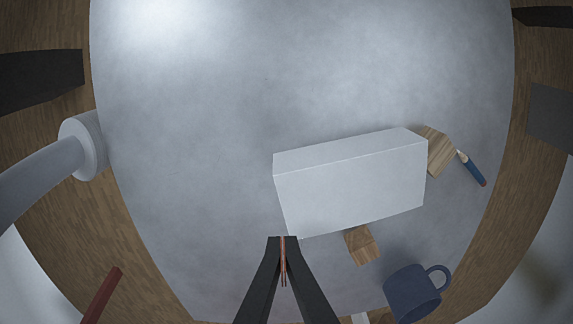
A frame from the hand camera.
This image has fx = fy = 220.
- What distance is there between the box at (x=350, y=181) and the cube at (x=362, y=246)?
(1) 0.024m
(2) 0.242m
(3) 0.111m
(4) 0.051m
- (3)
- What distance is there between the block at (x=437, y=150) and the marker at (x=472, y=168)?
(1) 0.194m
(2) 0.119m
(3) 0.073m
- (2)
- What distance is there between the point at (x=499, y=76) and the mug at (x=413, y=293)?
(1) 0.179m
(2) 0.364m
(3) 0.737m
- (2)
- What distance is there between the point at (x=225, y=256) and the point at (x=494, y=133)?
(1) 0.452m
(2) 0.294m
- (1)
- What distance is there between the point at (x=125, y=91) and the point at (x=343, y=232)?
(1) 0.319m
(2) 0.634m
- (1)
